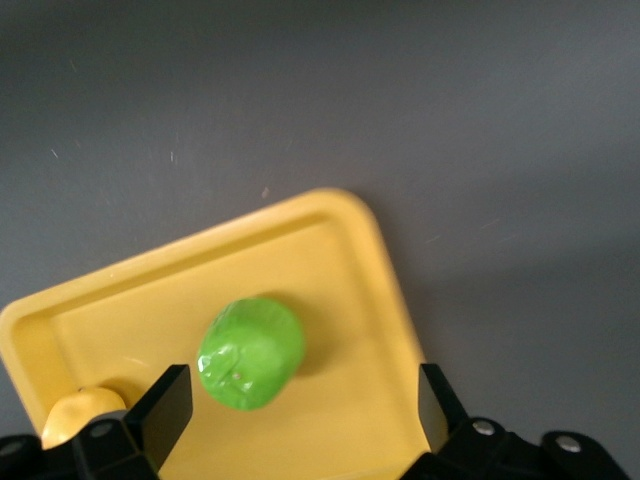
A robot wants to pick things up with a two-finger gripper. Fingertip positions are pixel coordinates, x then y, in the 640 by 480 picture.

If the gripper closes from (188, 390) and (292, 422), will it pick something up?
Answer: No

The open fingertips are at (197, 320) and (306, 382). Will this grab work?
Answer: Yes

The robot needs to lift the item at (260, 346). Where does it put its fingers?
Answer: [[200, 312], [304, 386]]

